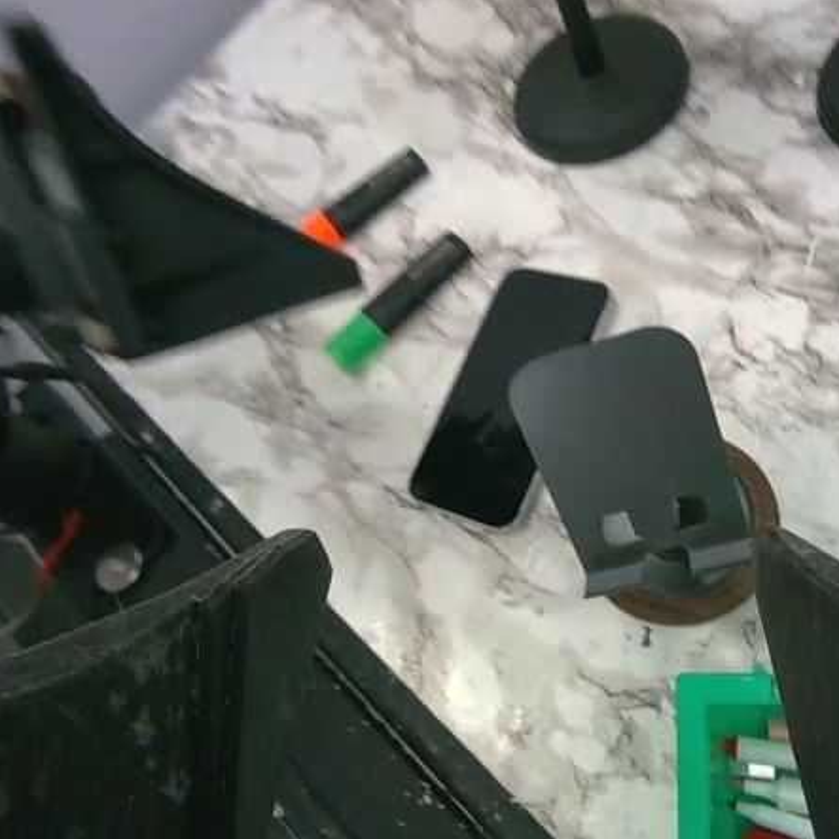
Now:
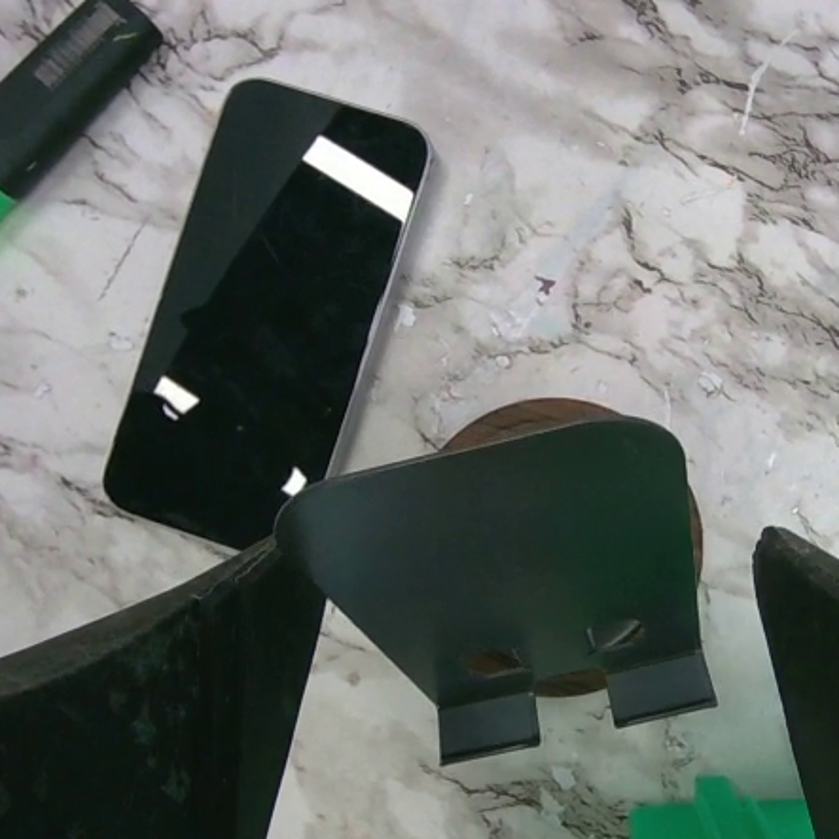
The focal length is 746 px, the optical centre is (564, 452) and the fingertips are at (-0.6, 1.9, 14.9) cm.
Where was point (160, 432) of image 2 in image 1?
[444, 455]
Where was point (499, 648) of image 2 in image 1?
[621, 520]
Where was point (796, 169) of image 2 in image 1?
out of view
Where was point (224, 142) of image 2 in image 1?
[498, 303]
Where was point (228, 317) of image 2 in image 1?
[489, 391]
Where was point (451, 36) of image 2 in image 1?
[628, 239]
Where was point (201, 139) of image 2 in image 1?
[485, 302]
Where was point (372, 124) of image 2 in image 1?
[578, 286]
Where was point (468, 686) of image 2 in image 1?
[605, 552]
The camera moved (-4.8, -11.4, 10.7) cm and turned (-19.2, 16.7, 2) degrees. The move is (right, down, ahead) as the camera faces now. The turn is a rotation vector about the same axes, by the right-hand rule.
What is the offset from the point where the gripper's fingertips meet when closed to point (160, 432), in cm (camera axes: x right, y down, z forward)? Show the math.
Match in image 1: (444, 455)
Lens distortion: small
Corrected for the turn = (444, 455) rotated by (19.2, -16.7, -2) degrees = (181, 190)
Parallax in y = 190 − 432 = -242 px
Pixels from centre = 190 − 452 = -262 px
Depth = (focal length × move down − pixels from centre × move ahead) ÷ parallax = (746 × (-11.4) − (-262) × 10.7) ÷ (-242) = (-8504.4 − (-2803.4)) ÷ (-242) = -5701 ÷ (-242) = 23.6 cm
Right of the camera = (x − centre x) × depth ÷ focal length = (160 − 564) × 23.6 ÷ 746 = -12.8 cm
Down from the camera = (y − centre y) × depth ÷ focal length = (432 − 452) × 23.6 ÷ 746 = -0.6 cm
From the fingertips = (right, down, depth) − fingertips = (-12.8, -0.6, 23.6) − (-0.6, 1.9, 14.9) = (-12.2, -2.5, 8.7) cm
Would closing now pinch that exact spot? no
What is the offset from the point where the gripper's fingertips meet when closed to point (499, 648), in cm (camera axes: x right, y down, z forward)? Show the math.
Match in image 1: (621, 520)
Lens distortion: small
Corrected for the turn = (621, 520) rotated by (19.2, -16.7, -2) degrees = (395, 265)
Parallax in y = 265 − 648 = -383 px
Pixels from centre = 265 − 452 = -187 px
Depth = (focal length × move down − pixels from centre × move ahead) ÷ parallax = (746 × (-11.4) − (-187) × 10.7) ÷ (-383) = (-8504.4 − (-2000.9)) ÷ (-383) = -6503.5 ÷ (-383) = 17.0 cm
Right of the camera = (x − centre x) × depth ÷ focal length = (499 − 564) × 17.0 ÷ 746 = -1.5 cm
Down from the camera = (y − centre y) × depth ÷ focal length = (648 − 452) × 17.0 ÷ 746 = 4.5 cm
From the fingertips = (right, down, depth) − fingertips = (-1.5, 4.5, 17.0) − (-0.6, 1.9, 14.9) = (-0.9, 2.6, 2.1) cm
Would closing now pinch that exact spot? no
